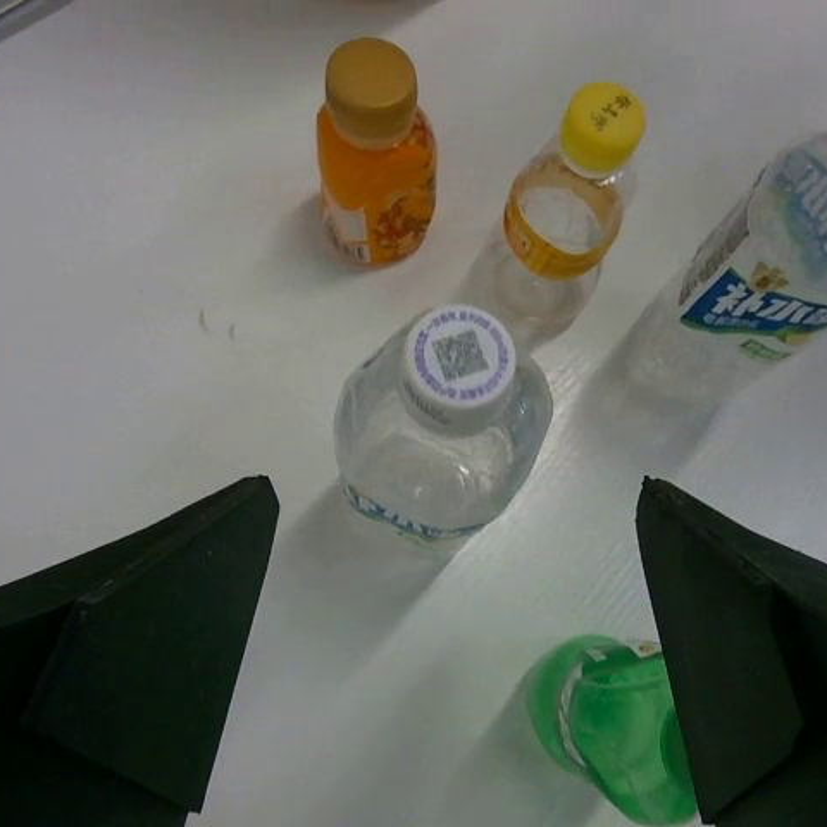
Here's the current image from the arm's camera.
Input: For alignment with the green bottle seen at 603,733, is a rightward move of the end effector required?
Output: Yes.
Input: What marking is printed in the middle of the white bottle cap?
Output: A square QR-style code is printed in the middle of the white cap.
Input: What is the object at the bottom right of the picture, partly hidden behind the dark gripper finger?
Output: It is a green plastic bottle.
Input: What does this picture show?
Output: Several plastic bottles, some clear, one orange and one green, are on a white surface, with two dark gripper fingers reaching in from the lower corners.
